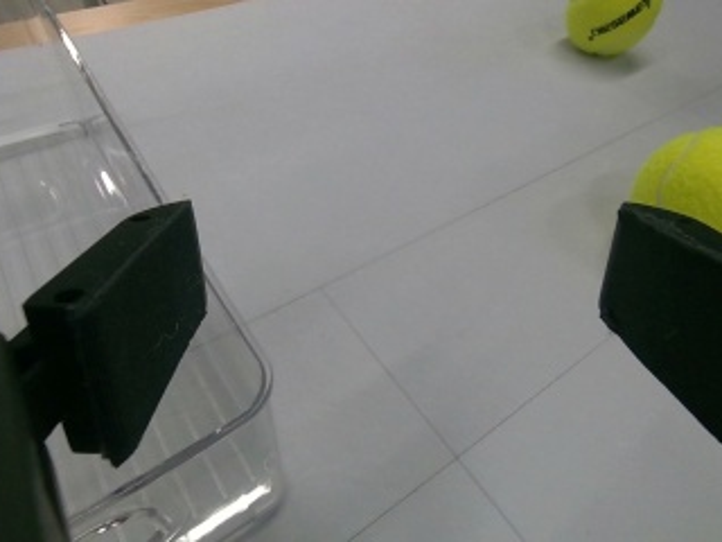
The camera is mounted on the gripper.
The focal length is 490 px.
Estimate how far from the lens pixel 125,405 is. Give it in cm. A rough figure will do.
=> 7 cm
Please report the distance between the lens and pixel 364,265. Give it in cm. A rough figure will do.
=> 23 cm
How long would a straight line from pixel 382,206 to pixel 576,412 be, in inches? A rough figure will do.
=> 5 in
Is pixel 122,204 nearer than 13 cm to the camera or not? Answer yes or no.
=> No
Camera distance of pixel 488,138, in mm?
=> 305 mm
